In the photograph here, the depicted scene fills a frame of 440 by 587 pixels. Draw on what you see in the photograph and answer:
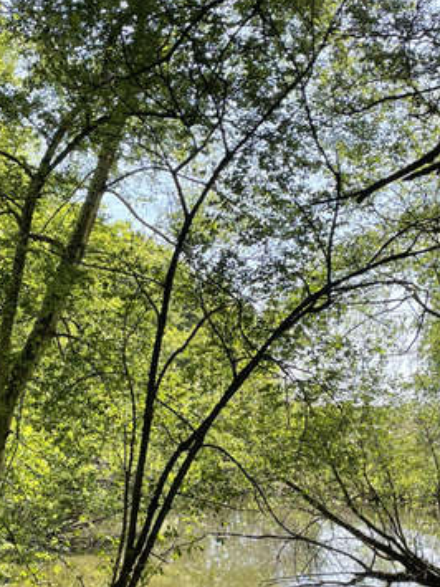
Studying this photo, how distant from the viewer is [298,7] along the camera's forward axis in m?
6.20

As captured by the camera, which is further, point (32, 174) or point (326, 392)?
point (32, 174)

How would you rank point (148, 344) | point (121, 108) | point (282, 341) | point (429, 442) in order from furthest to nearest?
1. point (429, 442)
2. point (148, 344)
3. point (282, 341)
4. point (121, 108)

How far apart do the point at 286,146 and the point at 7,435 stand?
5264mm

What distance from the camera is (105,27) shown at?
5.42 meters

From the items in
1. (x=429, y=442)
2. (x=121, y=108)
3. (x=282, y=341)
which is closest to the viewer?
(x=121, y=108)

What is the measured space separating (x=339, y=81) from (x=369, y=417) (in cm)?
417

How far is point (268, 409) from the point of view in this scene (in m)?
8.28

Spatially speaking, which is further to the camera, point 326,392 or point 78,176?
point 78,176

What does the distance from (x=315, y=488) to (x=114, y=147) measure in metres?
5.64

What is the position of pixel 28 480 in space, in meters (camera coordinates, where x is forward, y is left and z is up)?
(9.71, 2.64, -2.60)

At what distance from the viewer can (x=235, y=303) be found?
23.1 feet

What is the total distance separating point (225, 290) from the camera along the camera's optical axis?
698cm

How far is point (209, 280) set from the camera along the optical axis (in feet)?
23.1

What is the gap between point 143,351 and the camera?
28.3ft

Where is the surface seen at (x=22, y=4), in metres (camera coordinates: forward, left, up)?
(5.54, 1.46, 2.11)

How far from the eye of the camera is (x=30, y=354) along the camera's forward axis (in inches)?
343

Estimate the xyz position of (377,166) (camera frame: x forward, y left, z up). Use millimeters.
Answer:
(8277, -1786, 1412)

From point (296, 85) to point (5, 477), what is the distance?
6478mm

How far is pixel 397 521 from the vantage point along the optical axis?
1126cm

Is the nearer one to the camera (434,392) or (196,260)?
(196,260)

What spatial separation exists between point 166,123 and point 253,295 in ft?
5.93

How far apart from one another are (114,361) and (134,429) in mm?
1134
